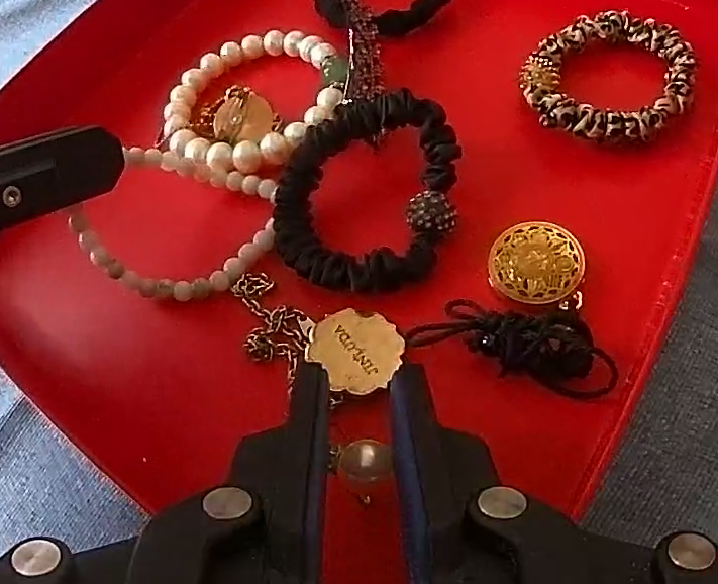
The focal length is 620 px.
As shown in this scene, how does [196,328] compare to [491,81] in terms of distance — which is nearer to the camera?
[196,328]

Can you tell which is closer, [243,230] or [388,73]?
[243,230]

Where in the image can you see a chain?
(266, 332)

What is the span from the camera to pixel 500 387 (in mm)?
143

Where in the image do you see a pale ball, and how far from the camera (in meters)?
(362,459), 0.121 meters

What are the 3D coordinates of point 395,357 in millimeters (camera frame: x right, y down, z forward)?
(9, 16, 150)

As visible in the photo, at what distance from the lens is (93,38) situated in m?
0.227

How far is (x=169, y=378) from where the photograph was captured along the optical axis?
0.165 metres

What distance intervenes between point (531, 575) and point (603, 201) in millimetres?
119

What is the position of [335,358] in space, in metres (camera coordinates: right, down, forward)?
(-0.006, 0.016, 0.152)

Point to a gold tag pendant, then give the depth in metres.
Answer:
(356, 352), 0.152 metres

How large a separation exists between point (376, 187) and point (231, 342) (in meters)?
0.061

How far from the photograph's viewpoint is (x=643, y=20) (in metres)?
0.181

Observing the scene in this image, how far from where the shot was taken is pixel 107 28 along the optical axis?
23.0cm

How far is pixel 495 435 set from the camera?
13.8 cm

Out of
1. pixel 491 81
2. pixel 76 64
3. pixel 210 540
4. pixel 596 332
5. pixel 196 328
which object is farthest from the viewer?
pixel 76 64

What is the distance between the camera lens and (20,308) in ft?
0.624

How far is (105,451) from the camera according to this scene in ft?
0.517

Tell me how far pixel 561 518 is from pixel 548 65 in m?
0.146

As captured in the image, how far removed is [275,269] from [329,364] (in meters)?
0.036
